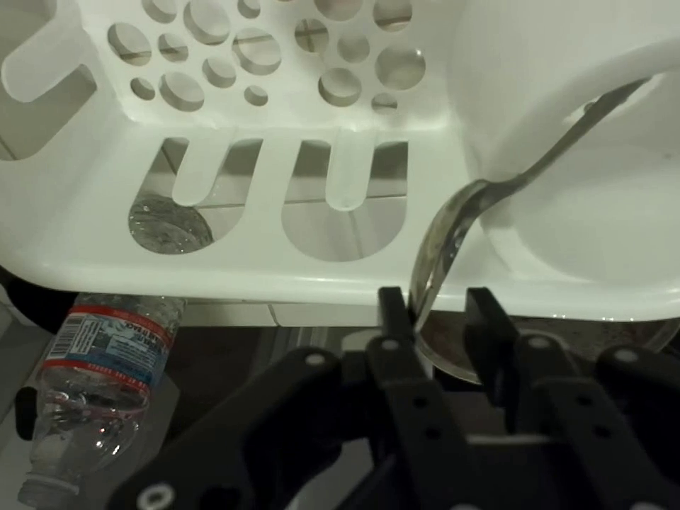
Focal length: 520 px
Need the camera-distance difference: the spot at pixel (652,280) minus the spot at pixel (489,472).
5 inches
the camera and the spot at pixel (102,304) more than 30 inches apart?
no
What's the distance from my viewpoint to the spot at pixel (76,217)?
10 inches
